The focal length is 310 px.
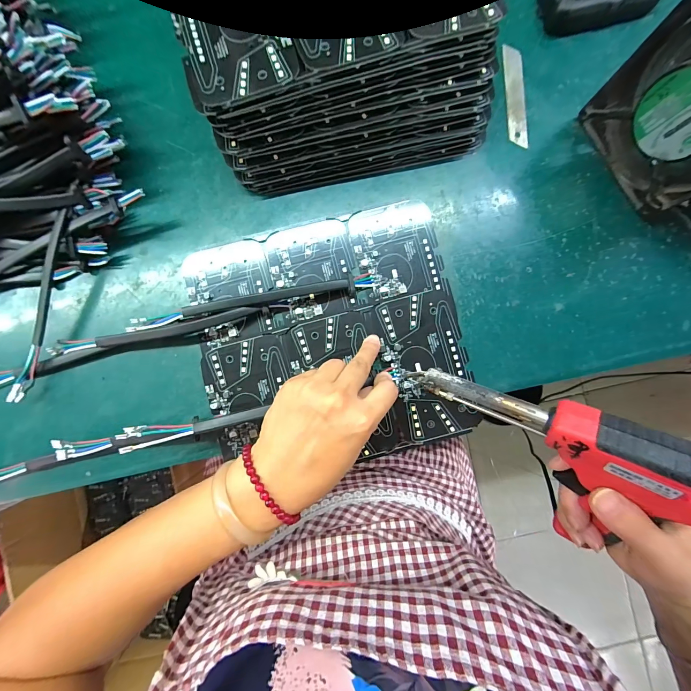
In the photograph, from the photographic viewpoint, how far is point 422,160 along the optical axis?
0.296 meters

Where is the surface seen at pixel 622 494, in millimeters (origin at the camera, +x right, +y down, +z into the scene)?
(175, 94, 194)

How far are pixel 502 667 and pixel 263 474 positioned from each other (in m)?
0.167

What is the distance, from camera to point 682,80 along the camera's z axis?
0.718ft

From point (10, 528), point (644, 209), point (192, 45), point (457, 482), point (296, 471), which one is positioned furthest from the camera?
point (10, 528)

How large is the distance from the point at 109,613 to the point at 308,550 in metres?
0.151

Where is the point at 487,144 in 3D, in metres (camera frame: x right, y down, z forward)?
(0.136, -0.193, 0.294)

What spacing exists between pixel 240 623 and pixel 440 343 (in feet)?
0.807

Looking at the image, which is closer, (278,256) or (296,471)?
(296,471)

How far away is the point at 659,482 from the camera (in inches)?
6.71

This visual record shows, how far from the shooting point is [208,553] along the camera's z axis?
201 millimetres

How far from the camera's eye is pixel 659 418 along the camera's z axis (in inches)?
39.96

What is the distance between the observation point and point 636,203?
28.5cm

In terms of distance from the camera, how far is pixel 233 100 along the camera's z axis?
0.221m

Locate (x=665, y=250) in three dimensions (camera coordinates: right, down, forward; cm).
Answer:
(29.8, -8.8, 28.7)

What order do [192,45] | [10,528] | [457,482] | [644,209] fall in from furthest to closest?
[10,528]
[457,482]
[644,209]
[192,45]

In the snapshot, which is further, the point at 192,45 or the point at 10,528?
the point at 10,528

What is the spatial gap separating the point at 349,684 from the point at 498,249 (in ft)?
1.066

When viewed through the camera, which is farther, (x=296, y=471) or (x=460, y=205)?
(x=460, y=205)

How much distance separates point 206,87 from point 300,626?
1.175 ft

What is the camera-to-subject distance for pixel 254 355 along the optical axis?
28.0cm

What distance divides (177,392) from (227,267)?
0.405 feet

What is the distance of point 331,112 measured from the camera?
9.83 inches
